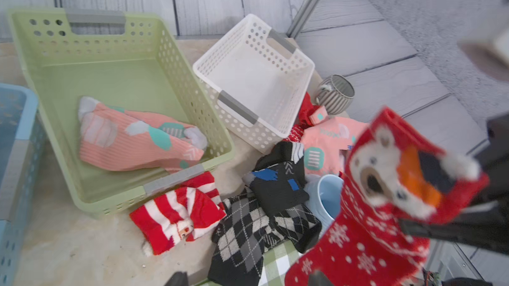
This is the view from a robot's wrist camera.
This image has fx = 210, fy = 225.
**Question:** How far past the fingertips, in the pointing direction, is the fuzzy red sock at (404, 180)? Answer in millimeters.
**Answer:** 42 mm

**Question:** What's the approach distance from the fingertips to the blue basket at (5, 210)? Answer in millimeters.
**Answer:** 87 mm

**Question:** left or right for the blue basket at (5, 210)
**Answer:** left

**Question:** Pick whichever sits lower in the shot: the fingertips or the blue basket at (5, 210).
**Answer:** the fingertips

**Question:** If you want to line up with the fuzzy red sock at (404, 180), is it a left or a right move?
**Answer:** right

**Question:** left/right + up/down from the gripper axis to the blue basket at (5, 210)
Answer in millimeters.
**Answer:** 214 mm left, then 37 mm down

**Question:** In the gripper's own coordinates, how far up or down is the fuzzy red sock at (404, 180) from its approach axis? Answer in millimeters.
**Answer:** 22 mm up

